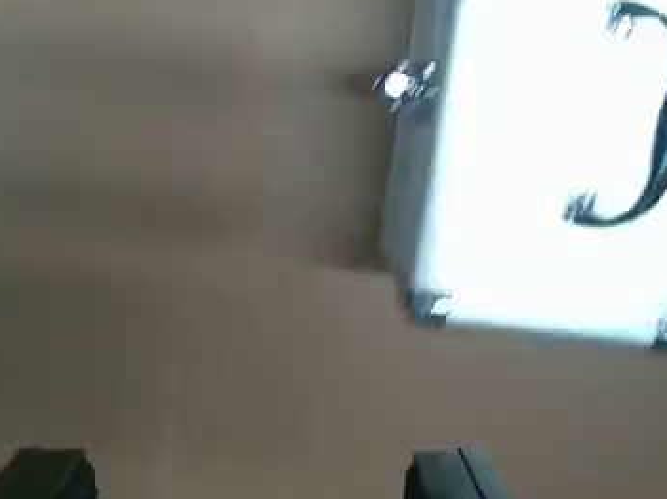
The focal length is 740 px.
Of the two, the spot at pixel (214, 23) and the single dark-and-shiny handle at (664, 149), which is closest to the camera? The single dark-and-shiny handle at (664, 149).
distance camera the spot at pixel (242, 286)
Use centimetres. 55.1 centimetres.
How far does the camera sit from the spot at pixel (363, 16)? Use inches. 19.9 inches.
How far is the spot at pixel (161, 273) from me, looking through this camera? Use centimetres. 54.6 centimetres.
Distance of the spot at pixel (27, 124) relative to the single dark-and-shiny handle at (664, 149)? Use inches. 16.3 inches.
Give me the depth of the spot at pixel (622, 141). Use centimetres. 39.7 centimetres.
